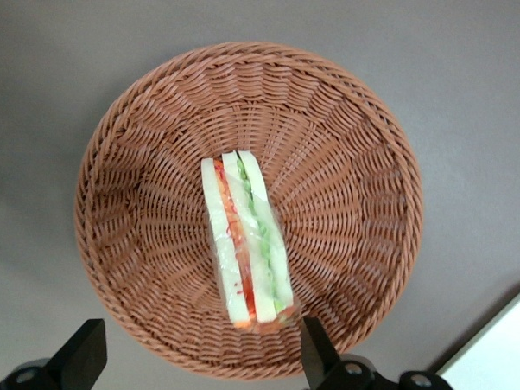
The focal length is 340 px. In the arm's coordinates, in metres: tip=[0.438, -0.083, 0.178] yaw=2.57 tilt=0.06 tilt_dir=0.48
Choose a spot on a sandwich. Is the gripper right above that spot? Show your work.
Sandwich: at (245, 246)
Going straight down, the gripper lands at: (230, 267)
Error right in the image ≈ 0.010 m
Error up in the image ≈ 0.011 m
Image right, in the arm's axes = (cos(yaw), sin(yaw)) = (cos(2.57), sin(2.57)) = (-0.841, 0.541)
Image up, in the arm's axes = (-sin(yaw), cos(yaw)) = (-0.541, -0.841)
Move = error right × image right + error up × image up = 0.010 × (-0.841, 0.541) + 0.011 × (-0.541, -0.841) = (-0.014, -0.004) m
Goal = tip + move = (0.438, -0.083) + (-0.014, -0.004) = (0.424, -0.087) m
Distance to move = √((-0.014)² + (-0.004)²) = 0.015 m
Lined up (within 0.02 m)? 0.015 < 0.02, so yes
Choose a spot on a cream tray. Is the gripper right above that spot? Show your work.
Cream tray: at (494, 367)
Going straight down, the gripper lands at: (230, 267)
Error right in the image ≈ 0.281 m
Error up in the image ≈ -0.163 m
Image right, in the arm's axes = (cos(yaw), sin(yaw)) = (cos(2.57), sin(2.57)) = (-0.841, 0.541)
Image up, in the arm's axes = (-sin(yaw), cos(yaw)) = (-0.541, -0.841)
Move = error right × image right + error up × image up = 0.281 × (-0.841, 0.541) + (-0.163) × (-0.541, -0.841) = (-0.148, 0.289) m
Goal = tip + move = (0.438, -0.083) + (-0.148, 0.289) = (0.290, 0.206) m
Distance to move = √((-0.148)² + 0.289²) = 0.325 m
Lined up (within 0.02 m)? 0.325 ≥ 0.02, so no
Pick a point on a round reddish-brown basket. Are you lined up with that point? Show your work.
Round reddish-brown basket: at (140, 216)
Going straight down, the gripper lands at: (230, 267)
Error right in the image ≈ -0.094 m
Error up in the image ≈ 0.013 m
Image right, in the arm's axes = (cos(yaw), sin(yaw)) = (cos(2.57), sin(2.57)) = (-0.841, 0.541)
Image up, in the arm's axes = (-sin(yaw), cos(yaw)) = (-0.541, -0.841)
Move = error right × image right + error up × image up = -0.094 × (-0.841, 0.541) + 0.013 × (-0.541, -0.841) = (0.072, -0.062) m
Goal = tip + move = (0.438, -0.083) + (0.072, -0.062) = (0.510, -0.145) m
Distance to move = √(0.072² + (-0.062)²) = 0.095 m
Lined up (within 0.02 m)? 0.095 ≥ 0.02, so no
